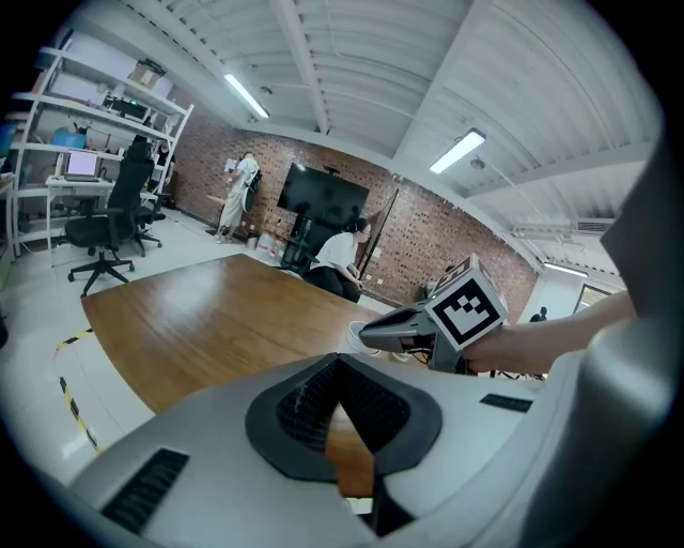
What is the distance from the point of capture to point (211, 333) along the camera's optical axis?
248 millimetres

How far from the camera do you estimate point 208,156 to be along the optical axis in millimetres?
2813

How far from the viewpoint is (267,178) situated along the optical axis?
2.91 metres

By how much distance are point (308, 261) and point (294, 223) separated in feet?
3.94

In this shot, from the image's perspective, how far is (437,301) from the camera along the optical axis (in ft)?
0.47

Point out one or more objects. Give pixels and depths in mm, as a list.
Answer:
- cup (354, 338): 270 mm

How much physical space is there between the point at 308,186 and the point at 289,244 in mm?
1024

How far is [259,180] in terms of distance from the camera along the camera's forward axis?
8.819 ft

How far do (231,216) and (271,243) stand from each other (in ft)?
3.00

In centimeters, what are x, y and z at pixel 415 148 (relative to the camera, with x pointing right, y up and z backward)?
(138.6, 215.3, -231.4)

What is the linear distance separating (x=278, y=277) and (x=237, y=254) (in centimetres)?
22.4

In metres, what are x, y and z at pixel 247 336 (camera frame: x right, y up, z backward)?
(-0.181, -0.137, -0.288)

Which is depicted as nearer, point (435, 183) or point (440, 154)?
point (440, 154)

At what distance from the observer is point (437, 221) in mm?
2868

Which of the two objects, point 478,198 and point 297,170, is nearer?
point 297,170

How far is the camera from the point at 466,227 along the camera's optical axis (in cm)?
283.7

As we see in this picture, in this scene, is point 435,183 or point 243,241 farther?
point 243,241

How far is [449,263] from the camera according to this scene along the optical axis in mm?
3012
